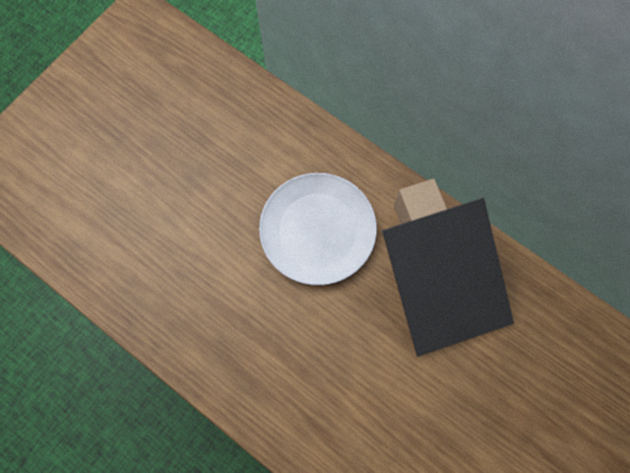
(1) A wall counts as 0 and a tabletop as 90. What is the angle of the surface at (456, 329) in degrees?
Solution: 63
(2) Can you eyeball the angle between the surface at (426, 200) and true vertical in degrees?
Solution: 90
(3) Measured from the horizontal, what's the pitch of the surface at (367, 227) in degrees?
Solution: 26
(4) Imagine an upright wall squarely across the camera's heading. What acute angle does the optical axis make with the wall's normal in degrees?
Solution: 73
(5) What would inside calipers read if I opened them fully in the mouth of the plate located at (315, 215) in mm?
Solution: 192
